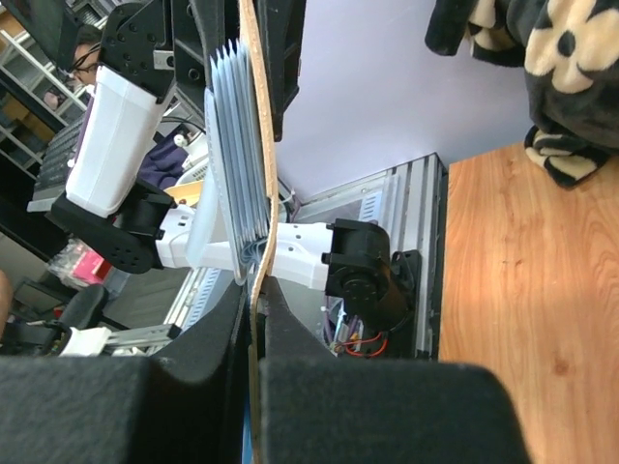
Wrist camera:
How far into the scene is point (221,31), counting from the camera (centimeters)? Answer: Around 15.9 cm.
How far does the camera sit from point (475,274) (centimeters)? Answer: Around 51.8 cm.
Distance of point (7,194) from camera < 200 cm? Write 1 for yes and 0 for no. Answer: 0
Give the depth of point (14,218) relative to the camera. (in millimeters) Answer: Around 3583 mm.
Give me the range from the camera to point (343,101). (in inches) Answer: Around 26.7 in.
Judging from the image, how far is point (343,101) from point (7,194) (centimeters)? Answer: Around 421.6 cm.
